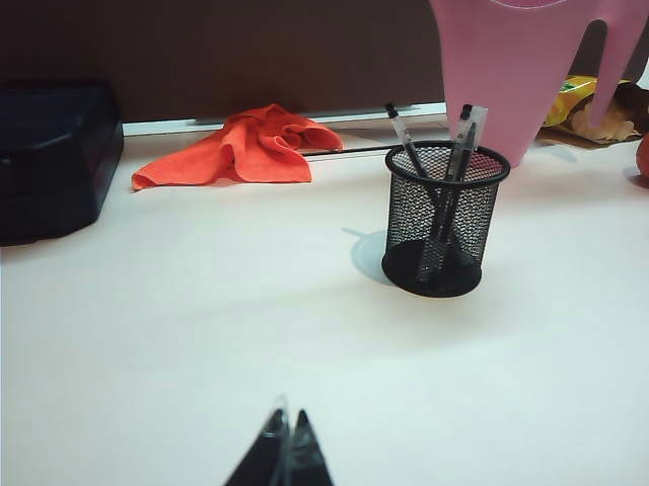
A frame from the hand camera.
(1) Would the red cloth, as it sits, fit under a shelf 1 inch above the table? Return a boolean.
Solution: False
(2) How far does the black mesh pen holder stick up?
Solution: About 3.9 inches.
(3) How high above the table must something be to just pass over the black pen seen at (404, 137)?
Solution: About 5.1 inches.
